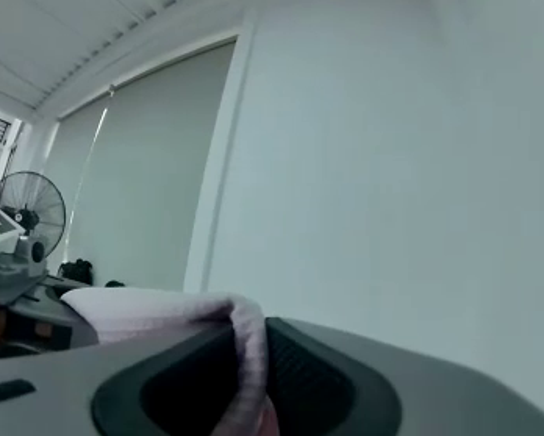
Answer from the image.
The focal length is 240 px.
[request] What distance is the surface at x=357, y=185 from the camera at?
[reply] Maybe 74.9 cm.
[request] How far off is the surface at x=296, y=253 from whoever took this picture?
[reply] 78.5 cm, roughly.
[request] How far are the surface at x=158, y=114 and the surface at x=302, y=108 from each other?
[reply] 117.1 cm or so.
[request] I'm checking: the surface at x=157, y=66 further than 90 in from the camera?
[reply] nope
